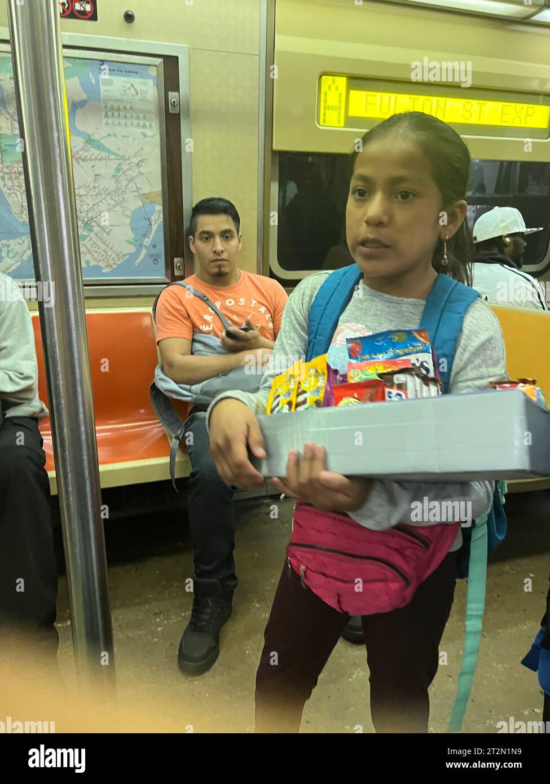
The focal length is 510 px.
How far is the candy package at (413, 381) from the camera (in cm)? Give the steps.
Edge pixels: (383, 385), (439, 380)
Real size ≈ 5.8 cm
Apparent size = √((439 - 383)² + (385 - 380)²) = 56 px
Depth = focal length · real size / apparent size = 510 · 5.8 / 56 = 52.8 cm
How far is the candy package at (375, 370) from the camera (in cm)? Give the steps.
Edge pixels: (346, 372), (412, 369)
Real size ≈ 7.2 cm
Apparent size = √((412 - 346)² + (372 - 369)²) = 66 px
Depth = focal length · real size / apparent size = 510 · 7.2 / 66 = 55.6 cm
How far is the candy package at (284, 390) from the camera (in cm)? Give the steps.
Edge pixels: (299, 360), (290, 412)
Real size ≈ 6.1 cm
Apparent size = √((299 - 290)² + (412 - 360)²) = 53 px
Depth = focal length · real size / apparent size = 510 · 6.1 / 53 = 58.7 cm
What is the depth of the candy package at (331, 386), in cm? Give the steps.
Edge pixels: (327, 363), (323, 407)
Real size ≈ 4.9 cm
Apparent size = √((327 - 323)² + (407 - 363)²) = 44 px
Depth = focal length · real size / apparent size = 510 · 4.9 / 44 = 56.8 cm
